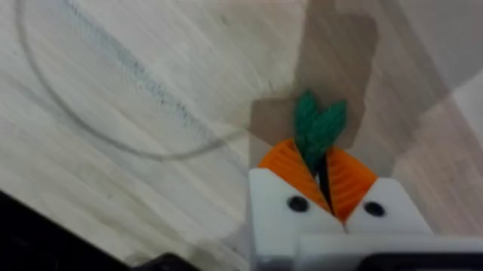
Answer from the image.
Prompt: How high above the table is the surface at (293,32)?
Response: 0.000 meters

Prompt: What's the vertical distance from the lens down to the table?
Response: 0.171 meters

